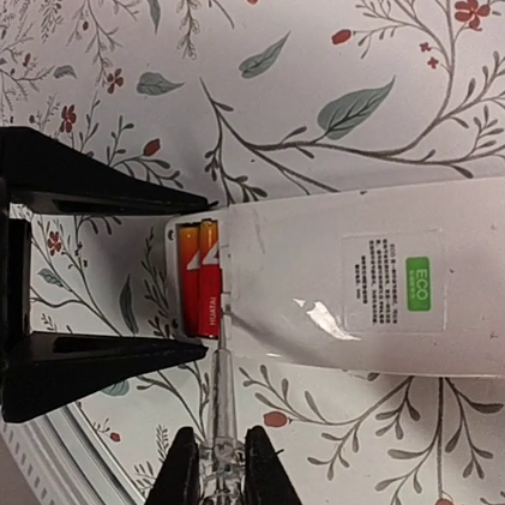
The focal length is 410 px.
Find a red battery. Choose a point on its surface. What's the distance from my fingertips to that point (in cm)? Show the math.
Where the fingertips would meet: at (222, 442), depth ≈ 9.3 cm
Red battery: at (210, 276), depth ≈ 14.8 cm
Ahead = object depth - fingertip depth = 14.8 - 9.3 = 5.5 cm
Right of the fingertips ≈ -0.4 cm
Down from the fingertips ≈ -3.7 cm
Distance = √(ahead² + right² + down²) = √(5.5² + (-0.4)² + (-3.7)²) = 6.6 cm
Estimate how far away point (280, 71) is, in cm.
15.2
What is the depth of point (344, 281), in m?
0.118
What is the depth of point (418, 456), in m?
0.114
